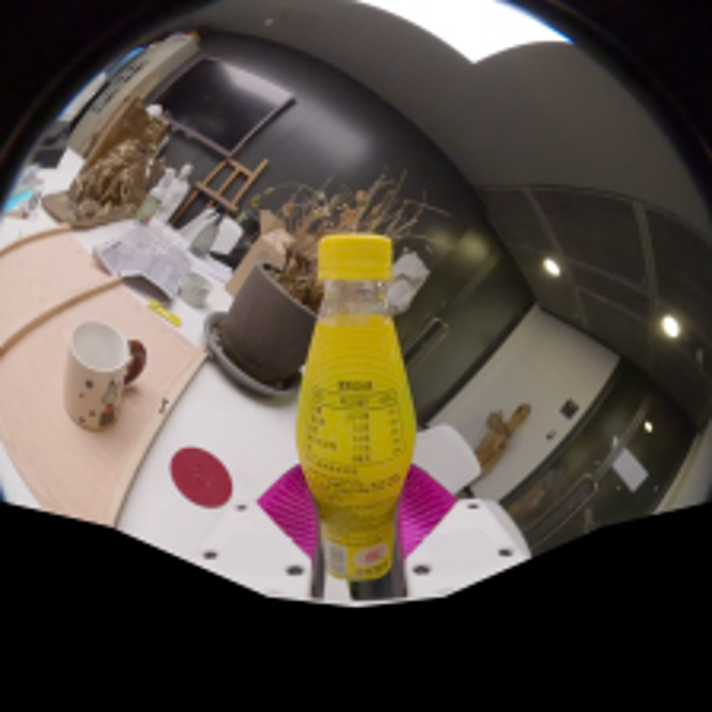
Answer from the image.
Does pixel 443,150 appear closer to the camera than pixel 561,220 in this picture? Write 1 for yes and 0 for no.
0
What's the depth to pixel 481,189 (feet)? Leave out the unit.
7.8
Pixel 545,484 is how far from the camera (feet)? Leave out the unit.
8.1
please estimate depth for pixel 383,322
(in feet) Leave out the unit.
0.3
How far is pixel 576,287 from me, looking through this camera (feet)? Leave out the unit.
7.5
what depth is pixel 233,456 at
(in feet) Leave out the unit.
1.2
